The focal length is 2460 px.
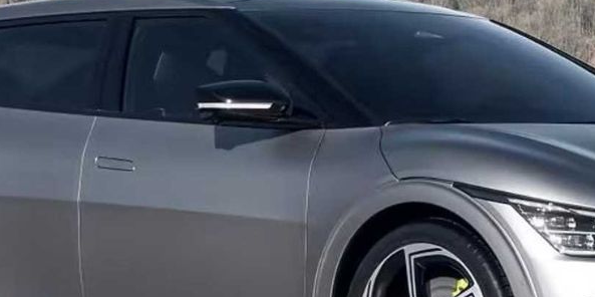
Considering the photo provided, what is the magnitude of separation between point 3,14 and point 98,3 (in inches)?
25.0

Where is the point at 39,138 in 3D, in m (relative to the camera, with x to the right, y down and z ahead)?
(-1.05, -0.04, 10.08)

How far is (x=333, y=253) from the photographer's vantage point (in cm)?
901

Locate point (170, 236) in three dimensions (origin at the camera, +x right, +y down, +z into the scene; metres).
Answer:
(-0.49, 0.34, 9.51)

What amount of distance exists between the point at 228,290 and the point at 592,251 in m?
1.58

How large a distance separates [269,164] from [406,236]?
708 millimetres

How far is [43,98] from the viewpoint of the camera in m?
10.3

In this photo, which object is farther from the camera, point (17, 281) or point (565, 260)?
point (17, 281)

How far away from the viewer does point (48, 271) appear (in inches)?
394

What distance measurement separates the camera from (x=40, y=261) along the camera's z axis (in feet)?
32.9

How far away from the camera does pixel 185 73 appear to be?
986cm

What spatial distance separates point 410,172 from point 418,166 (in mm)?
36

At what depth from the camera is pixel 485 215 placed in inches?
338

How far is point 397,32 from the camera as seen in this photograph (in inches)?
389

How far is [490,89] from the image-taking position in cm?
964

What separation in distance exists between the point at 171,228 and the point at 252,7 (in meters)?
1.03

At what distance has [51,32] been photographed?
10.5m

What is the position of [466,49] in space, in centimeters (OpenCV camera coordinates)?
(68, -40, 992)

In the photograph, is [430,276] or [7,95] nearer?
[430,276]

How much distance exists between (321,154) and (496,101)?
80 centimetres
